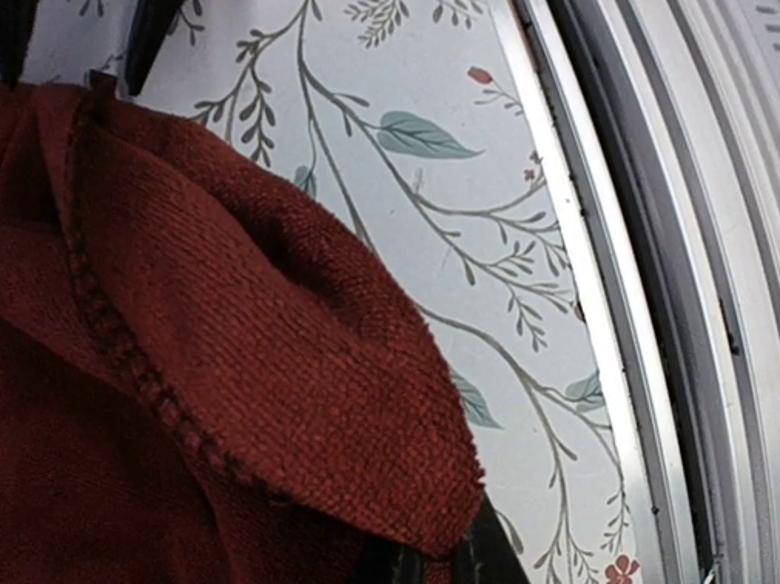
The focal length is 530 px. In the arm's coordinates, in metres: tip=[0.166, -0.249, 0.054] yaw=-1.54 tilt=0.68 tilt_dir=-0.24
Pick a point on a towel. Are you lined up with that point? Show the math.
Towel: pixel (202, 398)
Going straight down, the gripper lands at: (438, 501)
Offset right in the picture ≈ -0.039 m
Offset up in the picture ≈ 0.022 m
Picture right, in the arm's axes = (cos(yaw), sin(yaw)) = (cos(-1.54), sin(-1.54)) = (0.031, -1.000)
Picture up, in the arm's axes = (-sin(yaw), cos(yaw)) = (1.000, 0.031)
Move = offset right × picture right + offset up × picture up = -0.039 × (0.031, -1.000) + 0.022 × (1.000, 0.031) = (0.021, 0.040) m
New position = tip + move = (0.166, -0.249) + (0.021, 0.040) = (0.187, -0.209) m
Length of the move = √(0.021² + 0.040²) = 0.045 m
Lined up (within 0.02 m)? 0.045 ≥ 0.02, so no
